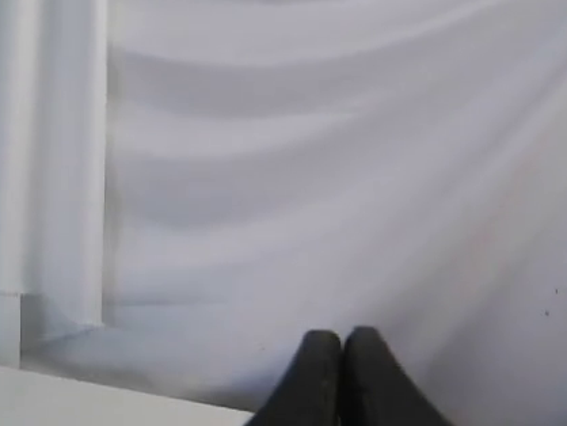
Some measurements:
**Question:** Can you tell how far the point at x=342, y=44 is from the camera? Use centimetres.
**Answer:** Approx. 78.4 centimeters

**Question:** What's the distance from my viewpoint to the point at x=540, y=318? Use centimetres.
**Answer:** Approx. 80.9 centimeters

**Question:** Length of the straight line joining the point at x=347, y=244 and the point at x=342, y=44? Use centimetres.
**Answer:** Approx. 23.9 centimeters

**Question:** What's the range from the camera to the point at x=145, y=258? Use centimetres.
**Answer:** Approx. 84.4 centimeters

